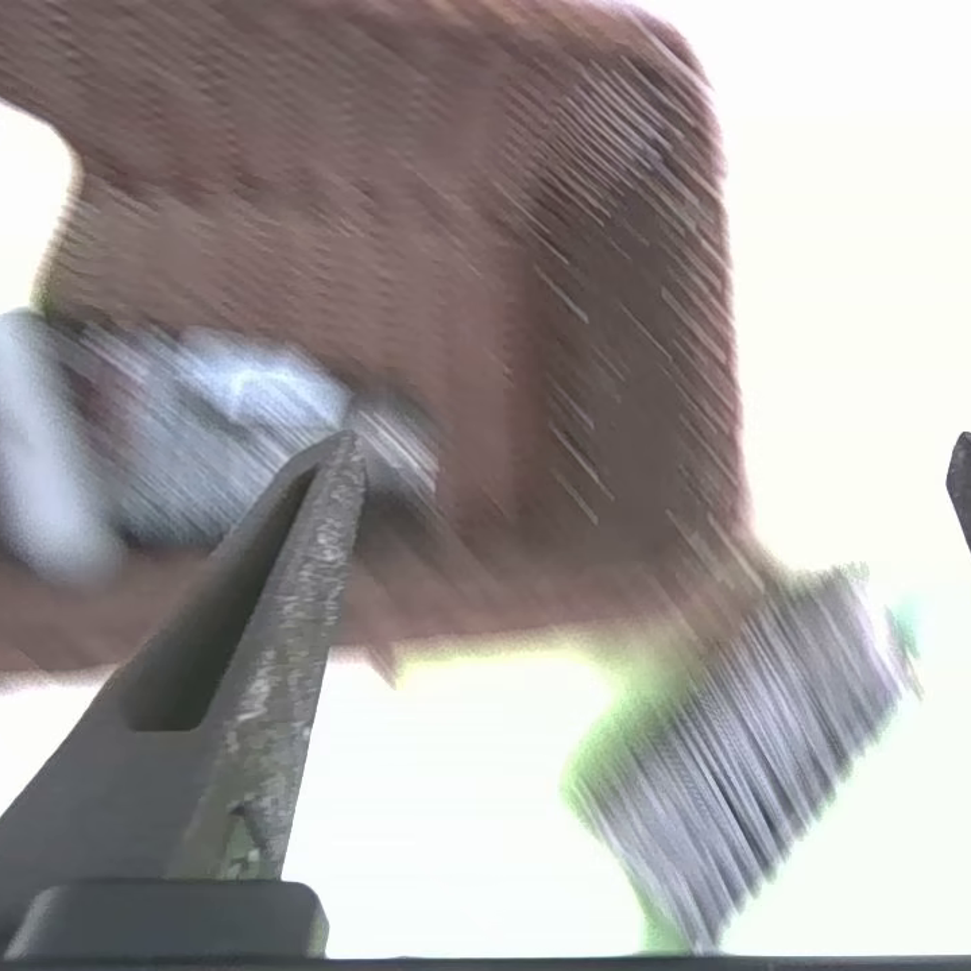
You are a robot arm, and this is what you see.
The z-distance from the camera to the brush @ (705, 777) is 29.9 centimetres.
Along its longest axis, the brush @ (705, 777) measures 13.6 centimetres.
